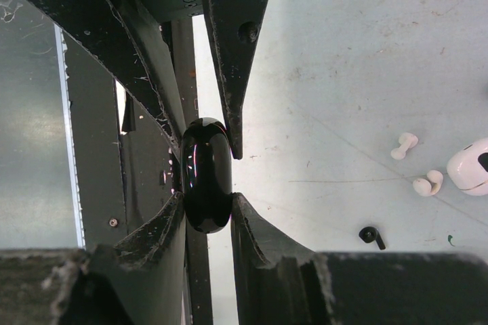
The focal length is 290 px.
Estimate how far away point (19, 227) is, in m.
0.37
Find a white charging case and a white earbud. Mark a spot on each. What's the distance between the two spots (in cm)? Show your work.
White charging case: pixel (472, 162), depth: about 26.4 cm
White earbud: pixel (425, 189), depth: about 28.0 cm
Gap across the image: about 4.0 cm
Depth gap = 28.0 - 26.4 = 1.6 cm
Straight-line distance = sqrt(gap across the image^2 + depth gap^2) = sqrt(4.0^2 + 1.6^2) = 4.3 cm
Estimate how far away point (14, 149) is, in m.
0.36
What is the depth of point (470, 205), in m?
0.29
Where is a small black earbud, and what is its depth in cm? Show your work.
Position in the image: (368, 233)
Edge pixels: (360, 230), (382, 240)
Size in the image = sqrt((382 - 360)^2 + (240 - 230)^2) = 24 px
Real size: about 2.5 cm
Depth = focal length * real size / size in the image = 290 * 2.5 / 24 = 30.2 cm
